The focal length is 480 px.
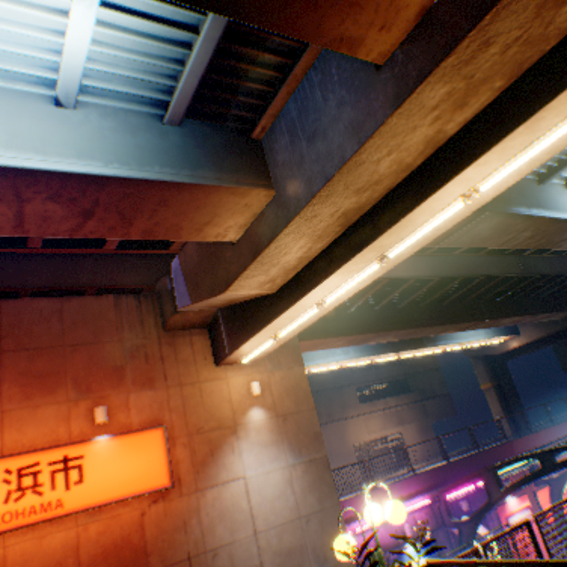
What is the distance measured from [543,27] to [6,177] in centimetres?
768

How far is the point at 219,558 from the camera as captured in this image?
44.3ft

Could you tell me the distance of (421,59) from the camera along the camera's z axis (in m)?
6.09

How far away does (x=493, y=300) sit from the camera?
98.9 ft

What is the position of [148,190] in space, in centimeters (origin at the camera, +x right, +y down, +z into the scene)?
(-232, -163, 847)

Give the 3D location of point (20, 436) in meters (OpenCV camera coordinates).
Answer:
(-6.44, 3.73, 12.57)

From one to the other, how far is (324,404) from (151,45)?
42159 mm

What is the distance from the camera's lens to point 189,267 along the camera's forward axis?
44.1 ft

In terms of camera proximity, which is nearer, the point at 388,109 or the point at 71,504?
the point at 388,109

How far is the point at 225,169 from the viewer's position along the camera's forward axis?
9.05m

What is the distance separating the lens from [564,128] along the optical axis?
21.7 feet

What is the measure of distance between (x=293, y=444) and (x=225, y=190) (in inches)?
386

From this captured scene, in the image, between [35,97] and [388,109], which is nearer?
[388,109]

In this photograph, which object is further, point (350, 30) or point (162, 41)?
point (162, 41)

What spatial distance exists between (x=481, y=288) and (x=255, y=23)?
81.0ft

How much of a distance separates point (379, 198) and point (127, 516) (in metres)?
10.3

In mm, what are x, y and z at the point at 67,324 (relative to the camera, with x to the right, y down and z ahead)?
(-6064, 1126, 14139)

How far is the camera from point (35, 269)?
14.4 m

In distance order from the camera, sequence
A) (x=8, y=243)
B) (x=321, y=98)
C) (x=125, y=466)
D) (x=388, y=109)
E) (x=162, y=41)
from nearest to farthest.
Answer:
(x=388, y=109) < (x=162, y=41) < (x=321, y=98) < (x=8, y=243) < (x=125, y=466)

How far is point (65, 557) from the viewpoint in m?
12.0

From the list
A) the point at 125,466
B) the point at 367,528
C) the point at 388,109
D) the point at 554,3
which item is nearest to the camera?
the point at 554,3

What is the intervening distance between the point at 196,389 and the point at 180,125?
8.74 m

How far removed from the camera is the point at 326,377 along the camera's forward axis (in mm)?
47804
